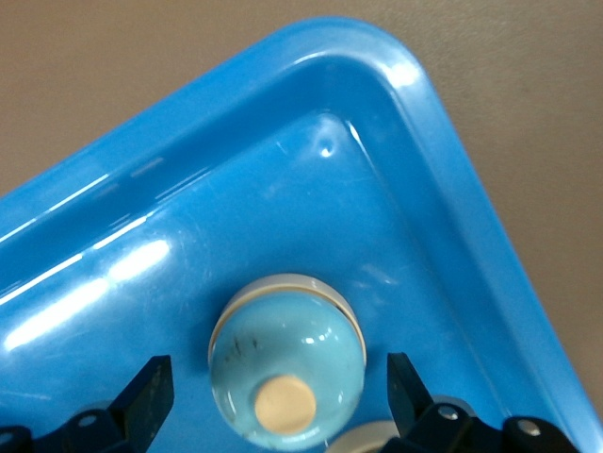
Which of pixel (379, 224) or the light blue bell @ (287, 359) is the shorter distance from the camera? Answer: light blue bell @ (287, 359)
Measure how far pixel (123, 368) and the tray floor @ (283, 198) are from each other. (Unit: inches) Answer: 4.0
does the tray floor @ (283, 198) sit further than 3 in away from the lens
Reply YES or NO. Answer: YES
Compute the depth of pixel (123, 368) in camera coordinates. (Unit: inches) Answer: 6.2
